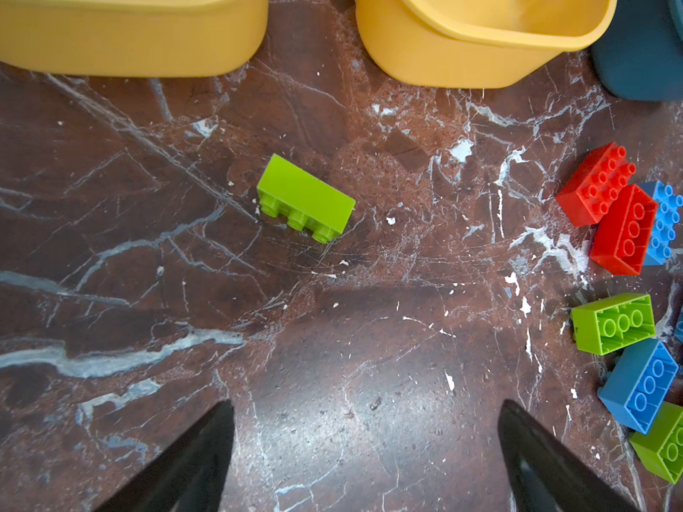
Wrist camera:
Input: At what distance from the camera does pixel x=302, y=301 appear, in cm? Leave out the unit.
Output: 18.0
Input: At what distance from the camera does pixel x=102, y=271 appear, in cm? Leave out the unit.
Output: 16.0
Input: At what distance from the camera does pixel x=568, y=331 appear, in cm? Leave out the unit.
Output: 22.3
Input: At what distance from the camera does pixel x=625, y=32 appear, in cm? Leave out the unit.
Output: 20.9
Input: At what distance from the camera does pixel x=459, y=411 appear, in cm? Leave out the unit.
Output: 19.8
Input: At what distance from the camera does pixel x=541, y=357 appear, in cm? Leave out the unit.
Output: 21.6
